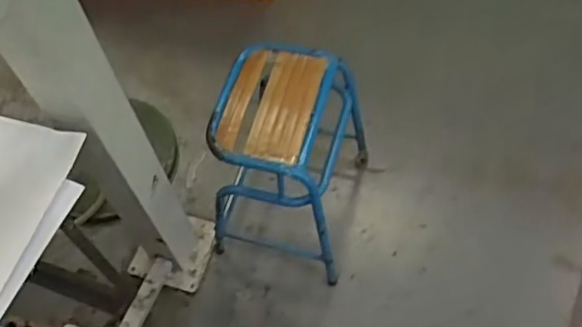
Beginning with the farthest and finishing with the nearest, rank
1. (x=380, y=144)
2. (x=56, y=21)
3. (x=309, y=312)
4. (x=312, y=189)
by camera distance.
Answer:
1. (x=380, y=144)
2. (x=309, y=312)
3. (x=312, y=189)
4. (x=56, y=21)

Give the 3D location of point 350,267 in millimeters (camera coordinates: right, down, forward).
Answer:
(148, 260, 1536)

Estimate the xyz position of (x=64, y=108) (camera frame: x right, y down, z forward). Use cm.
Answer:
(-38.5, -9.4, 104.4)

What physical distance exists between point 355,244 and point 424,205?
0.707 ft

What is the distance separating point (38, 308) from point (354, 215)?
0.81 m

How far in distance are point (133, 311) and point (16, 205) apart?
1.777ft

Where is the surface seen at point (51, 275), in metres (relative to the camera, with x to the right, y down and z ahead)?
(-0.583, 0.271, 1.497)

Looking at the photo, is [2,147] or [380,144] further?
[380,144]

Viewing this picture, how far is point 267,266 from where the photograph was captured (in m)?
1.61

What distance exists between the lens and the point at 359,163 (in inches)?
64.40

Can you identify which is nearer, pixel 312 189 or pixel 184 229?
pixel 312 189

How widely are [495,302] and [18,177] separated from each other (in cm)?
111.1

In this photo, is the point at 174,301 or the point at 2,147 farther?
the point at 174,301

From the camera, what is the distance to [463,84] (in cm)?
171.2

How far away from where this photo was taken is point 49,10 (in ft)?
2.69

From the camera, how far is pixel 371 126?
66.27 inches

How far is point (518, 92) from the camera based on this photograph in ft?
5.78

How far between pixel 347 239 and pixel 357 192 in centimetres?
12.8

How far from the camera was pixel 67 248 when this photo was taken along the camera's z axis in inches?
58.97

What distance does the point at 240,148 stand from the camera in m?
1.19

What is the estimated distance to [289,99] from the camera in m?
1.24

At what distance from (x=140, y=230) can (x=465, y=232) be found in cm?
82.3

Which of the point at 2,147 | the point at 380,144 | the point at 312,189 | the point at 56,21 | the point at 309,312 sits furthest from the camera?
the point at 380,144
